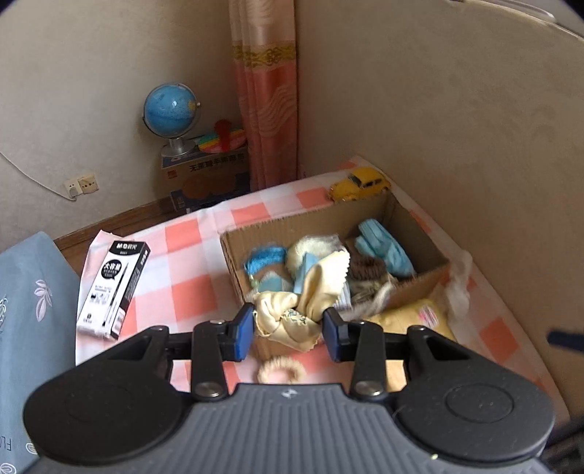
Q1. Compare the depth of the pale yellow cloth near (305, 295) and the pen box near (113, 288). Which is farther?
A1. The pen box is deeper.

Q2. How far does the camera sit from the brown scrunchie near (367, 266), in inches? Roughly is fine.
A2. Approximately 12 inches.

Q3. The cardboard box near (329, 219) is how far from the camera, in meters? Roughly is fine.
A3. Approximately 0.35 meters.

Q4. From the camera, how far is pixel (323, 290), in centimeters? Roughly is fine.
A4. Close to 14 centimeters.

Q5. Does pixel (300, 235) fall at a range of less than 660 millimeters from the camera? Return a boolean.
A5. true

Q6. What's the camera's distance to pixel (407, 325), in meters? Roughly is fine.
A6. It's about 0.23 meters away.

